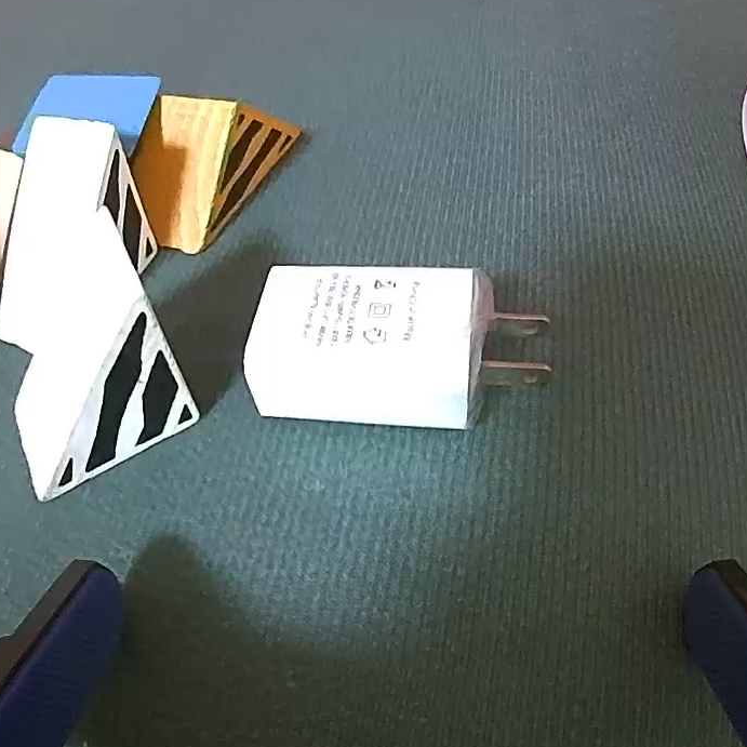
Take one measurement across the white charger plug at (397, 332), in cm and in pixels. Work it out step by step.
Physical span ≈ 3.0 cm
Opposite edges: (396, 424), (399, 268)
Apparent span = √((399 - 396)² + (424 - 268)²) = 156 px
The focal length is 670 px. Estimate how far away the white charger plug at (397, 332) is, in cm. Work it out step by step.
Distance from the camera = focal length · physical span / apparent span = 670 · 3.0 / 156 = 12.9 cm
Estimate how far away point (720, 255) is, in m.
0.163
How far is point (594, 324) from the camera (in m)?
0.149
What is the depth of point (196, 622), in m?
0.112
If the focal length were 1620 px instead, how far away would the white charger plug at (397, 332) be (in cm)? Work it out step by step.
Distance from the camera = focal length · physical span / apparent span = 1620 · 3.0 / 156 = 31.2 cm
